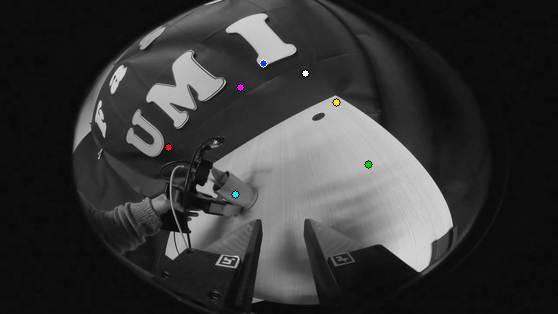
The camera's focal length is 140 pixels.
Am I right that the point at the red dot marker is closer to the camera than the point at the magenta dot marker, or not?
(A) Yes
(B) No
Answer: (B) No
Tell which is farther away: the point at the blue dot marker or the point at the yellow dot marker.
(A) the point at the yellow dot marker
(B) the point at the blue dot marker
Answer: (A) the point at the yellow dot marker
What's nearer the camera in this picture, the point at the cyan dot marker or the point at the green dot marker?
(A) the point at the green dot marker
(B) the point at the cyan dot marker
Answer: (A) the point at the green dot marker
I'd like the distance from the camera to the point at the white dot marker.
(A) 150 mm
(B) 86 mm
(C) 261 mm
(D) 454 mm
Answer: (D) 454 mm
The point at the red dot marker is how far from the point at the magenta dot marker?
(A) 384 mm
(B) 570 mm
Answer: (B) 570 mm
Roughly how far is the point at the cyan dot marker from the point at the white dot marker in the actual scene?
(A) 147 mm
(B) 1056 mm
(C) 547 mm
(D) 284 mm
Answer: (C) 547 mm
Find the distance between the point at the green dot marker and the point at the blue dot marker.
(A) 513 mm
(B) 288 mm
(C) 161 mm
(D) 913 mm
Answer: (A) 513 mm
